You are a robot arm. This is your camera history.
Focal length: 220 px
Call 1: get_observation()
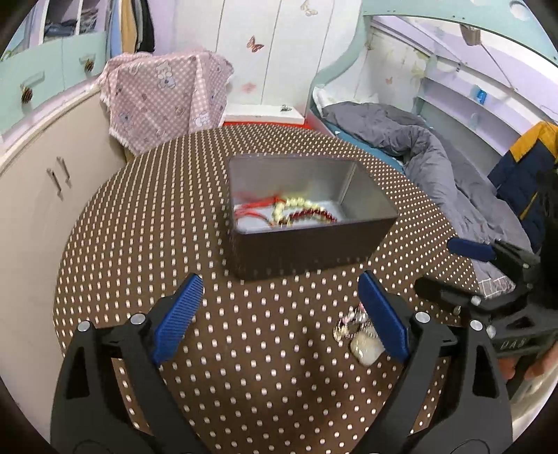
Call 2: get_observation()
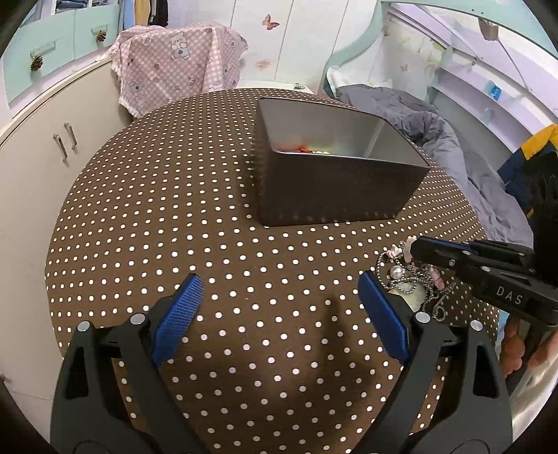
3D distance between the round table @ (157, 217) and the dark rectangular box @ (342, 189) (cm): 14
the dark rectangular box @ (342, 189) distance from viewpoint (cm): 15
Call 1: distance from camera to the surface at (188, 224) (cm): 21
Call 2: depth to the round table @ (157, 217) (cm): 15
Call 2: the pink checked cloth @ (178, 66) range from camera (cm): 67
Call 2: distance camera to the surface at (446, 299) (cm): 14
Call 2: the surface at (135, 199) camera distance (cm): 16
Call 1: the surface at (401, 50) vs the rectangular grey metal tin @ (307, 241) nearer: rectangular grey metal tin @ (307, 241)
